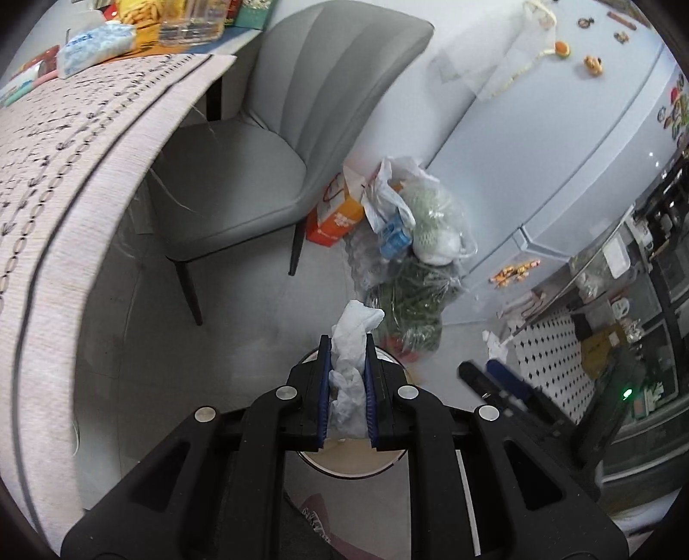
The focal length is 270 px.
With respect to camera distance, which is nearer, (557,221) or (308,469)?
(557,221)

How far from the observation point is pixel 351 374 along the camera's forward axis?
10.8cm

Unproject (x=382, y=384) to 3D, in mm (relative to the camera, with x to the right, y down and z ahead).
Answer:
(13, 36, 82)

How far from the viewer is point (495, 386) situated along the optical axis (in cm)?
16.9

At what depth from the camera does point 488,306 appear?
1009 millimetres

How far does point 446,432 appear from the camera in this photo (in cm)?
5.5

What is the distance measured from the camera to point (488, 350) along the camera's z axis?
3.674ft

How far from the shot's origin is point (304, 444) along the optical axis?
0.062m

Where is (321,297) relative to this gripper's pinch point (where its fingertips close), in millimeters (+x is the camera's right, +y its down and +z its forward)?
(-85, 45, 839)

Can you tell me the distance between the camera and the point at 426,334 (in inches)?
32.82

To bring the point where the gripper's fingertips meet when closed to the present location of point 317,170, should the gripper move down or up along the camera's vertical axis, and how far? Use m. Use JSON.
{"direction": "up", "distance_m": 0.252}

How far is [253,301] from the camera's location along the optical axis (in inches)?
34.04

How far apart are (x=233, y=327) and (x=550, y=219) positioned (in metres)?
0.986

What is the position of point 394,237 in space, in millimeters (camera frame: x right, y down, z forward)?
(157, -120, 809)

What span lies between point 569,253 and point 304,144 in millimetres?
991

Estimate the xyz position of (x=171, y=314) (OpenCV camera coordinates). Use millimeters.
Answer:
(-567, 126, 732)

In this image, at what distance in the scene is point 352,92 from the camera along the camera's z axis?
1.367 feet

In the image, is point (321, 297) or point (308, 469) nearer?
point (308, 469)

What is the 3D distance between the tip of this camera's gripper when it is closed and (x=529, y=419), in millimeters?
152

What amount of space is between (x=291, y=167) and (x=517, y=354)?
4.660 ft

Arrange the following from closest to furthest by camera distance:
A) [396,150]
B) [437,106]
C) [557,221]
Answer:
[557,221] → [437,106] → [396,150]

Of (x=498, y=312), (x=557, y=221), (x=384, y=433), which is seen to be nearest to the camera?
(x=384, y=433)

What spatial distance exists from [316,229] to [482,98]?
793 millimetres

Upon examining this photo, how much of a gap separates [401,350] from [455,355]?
363 millimetres

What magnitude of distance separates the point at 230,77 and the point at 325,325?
0.887 m

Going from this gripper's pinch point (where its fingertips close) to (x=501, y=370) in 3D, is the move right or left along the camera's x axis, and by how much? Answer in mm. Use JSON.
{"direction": "right", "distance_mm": 158}

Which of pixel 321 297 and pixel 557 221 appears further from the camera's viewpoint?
pixel 321 297
